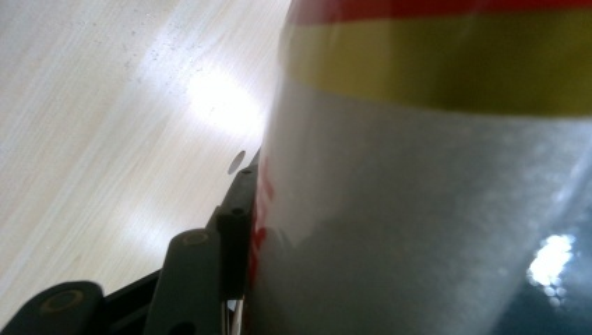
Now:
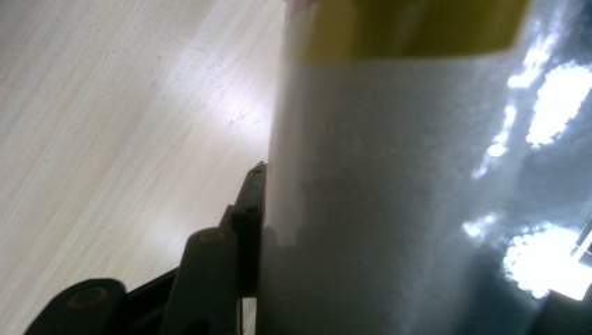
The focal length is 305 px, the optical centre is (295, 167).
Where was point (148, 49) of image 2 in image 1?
[120, 23]
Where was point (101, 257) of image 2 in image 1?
[71, 257]
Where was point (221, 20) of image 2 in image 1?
out of view
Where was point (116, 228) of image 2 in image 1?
[88, 224]
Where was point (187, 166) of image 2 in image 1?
[166, 156]
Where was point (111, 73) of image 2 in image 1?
[76, 49]
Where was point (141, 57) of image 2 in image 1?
[112, 32]
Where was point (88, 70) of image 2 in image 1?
[48, 44]
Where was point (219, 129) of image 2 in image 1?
[200, 116]
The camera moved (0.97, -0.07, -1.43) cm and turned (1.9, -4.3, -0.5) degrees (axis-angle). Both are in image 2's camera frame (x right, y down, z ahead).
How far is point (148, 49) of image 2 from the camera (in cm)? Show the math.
In image 1: (120, 23)
Lens distortion: small
With the camera's turn undone = (120, 23) rotated by (-1.9, 4.3, 0.5) degrees = (153, 39)
Shift in y = 39 − 49 = -10 px
Pixels from centre = 39 − 167 = -128 px
Depth = (focal length × move down − pixels from centre × move ahead) ÷ shift = (305 × (-0.07) − (-128) × (-1.43)) ÷ (-10) = (-21.35 − 183.04) ÷ (-10) = -204.39 ÷ (-10) = 20.4 cm
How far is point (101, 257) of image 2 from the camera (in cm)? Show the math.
In image 1: (71, 257)
Lens distortion: small
With the camera's turn undone = (71, 257) rotated by (-1.9, 4.3, 0.5) degrees = (102, 261)
Shift in y = 261 − 257 = 4 px, too small to triangulate
Depth ≈ 28.7 cm
